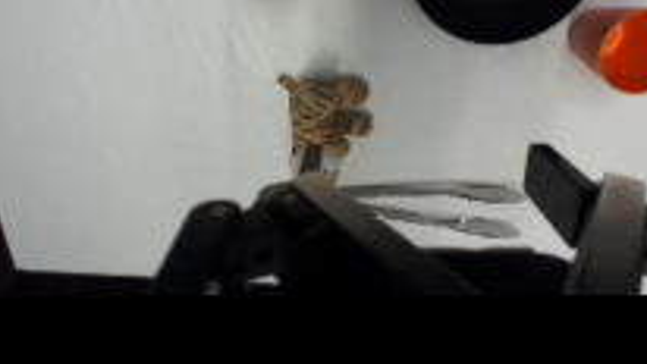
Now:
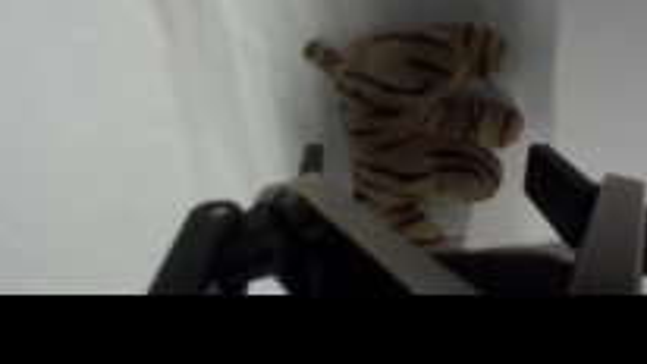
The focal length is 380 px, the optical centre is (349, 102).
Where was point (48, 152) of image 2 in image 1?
[137, 109]
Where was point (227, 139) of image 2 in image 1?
[234, 115]
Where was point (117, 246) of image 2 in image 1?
[166, 162]
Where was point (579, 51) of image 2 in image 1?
[403, 98]
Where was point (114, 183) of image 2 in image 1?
[170, 130]
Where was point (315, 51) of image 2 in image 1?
[283, 79]
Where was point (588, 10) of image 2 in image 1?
[408, 81]
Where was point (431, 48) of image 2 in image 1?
[325, 97]
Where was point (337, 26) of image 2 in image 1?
[295, 70]
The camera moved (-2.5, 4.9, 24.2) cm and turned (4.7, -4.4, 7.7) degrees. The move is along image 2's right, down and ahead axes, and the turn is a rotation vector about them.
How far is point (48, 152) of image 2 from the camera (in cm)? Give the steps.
In image 1: (137, 109)
Lens distortion: small
With the camera's turn undone = (137, 109) rotated by (-4.7, 4.4, -7.7) degrees = (177, 165)
Shift in x = 177 - 48 = 129 px
Pixels from centre = 177 - 349 = -172 px
Depth = (focal length * move right - pixels from centre * move ahead) / shift = (380 * (-2.5) - (-172) * 24.2) / 129 = (-950 - (-4162.4)) / 129 = 3212.4 / 129 = 24.9 cm
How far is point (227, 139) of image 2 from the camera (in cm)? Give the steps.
In image 1: (234, 115)
Lens distortion: small
With the camera's turn undone = (234, 115) rotated by (-4.7, 4.4, -7.7) degrees = (269, 159)
Shift in x = 269 - 227 = 42 px
Pixels from centre = 269 - 349 = -80 px
Depth = (focal length * move right - pixels from centre * move ahead) / shift = (380 * (-2.5) - (-80) * 24.2) / 42 = (-950 - (-1936)) / 42 = 986 / 42 = 23.5 cm
